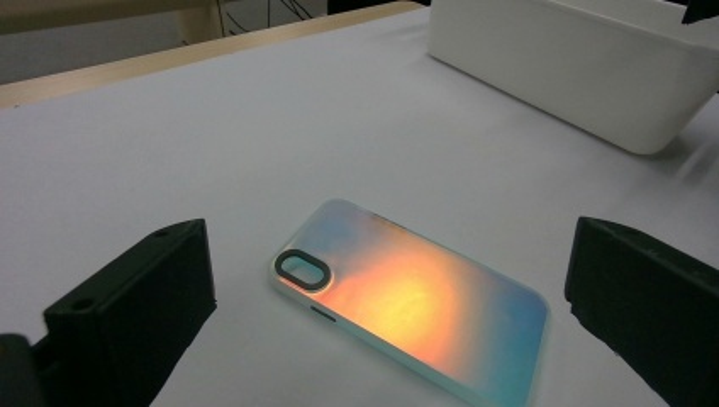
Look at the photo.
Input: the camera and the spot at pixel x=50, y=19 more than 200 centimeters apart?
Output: no
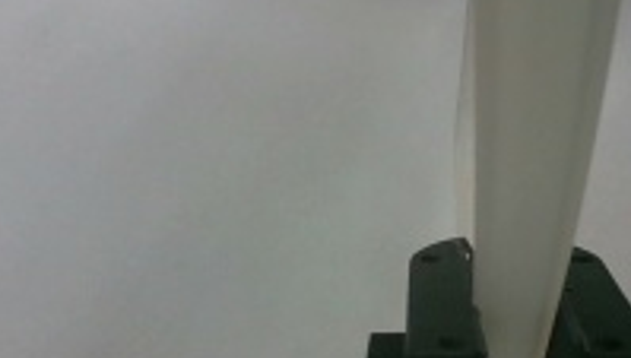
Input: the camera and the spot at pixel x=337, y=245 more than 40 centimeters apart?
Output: no
